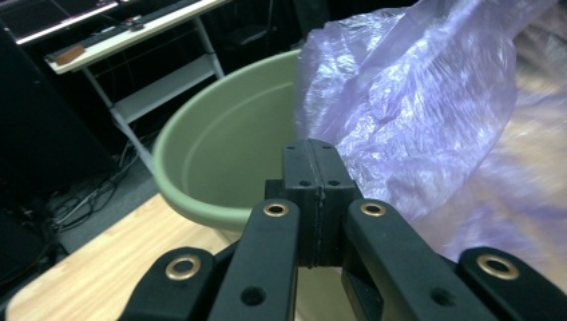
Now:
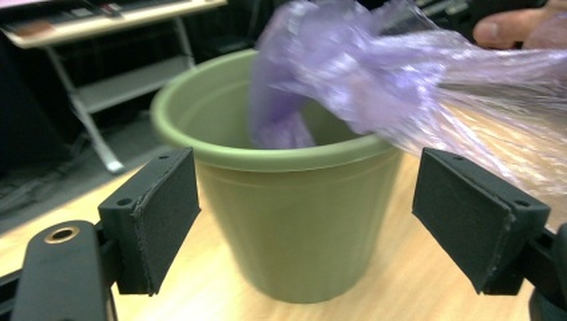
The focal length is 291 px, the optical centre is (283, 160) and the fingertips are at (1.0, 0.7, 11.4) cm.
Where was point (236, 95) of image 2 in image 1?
[248, 111]
